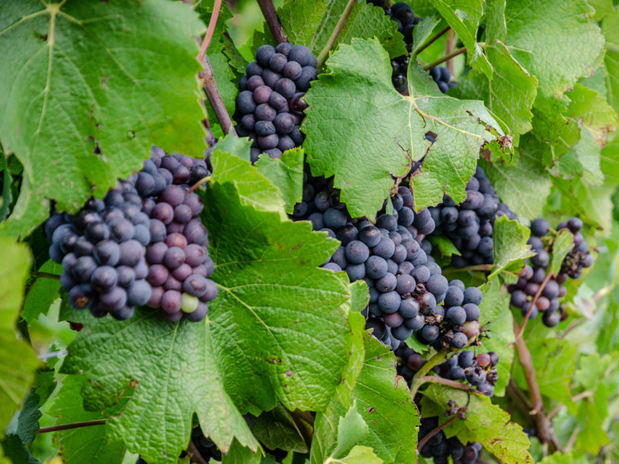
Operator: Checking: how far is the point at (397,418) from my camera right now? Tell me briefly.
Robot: 44.3cm, roughly.
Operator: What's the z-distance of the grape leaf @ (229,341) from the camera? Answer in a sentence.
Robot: It's about 40.6cm away.
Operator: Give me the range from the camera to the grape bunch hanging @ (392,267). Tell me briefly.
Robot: Roughly 43.0cm.
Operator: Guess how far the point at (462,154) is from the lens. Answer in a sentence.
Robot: The camera is 44.1cm from the point at (462,154).
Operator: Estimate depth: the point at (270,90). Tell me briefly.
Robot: Depth: 42.9cm.
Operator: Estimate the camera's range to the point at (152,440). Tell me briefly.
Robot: Somewhere near 39.0cm.
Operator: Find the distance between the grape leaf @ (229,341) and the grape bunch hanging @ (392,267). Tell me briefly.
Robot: Best guess: 9.3cm.
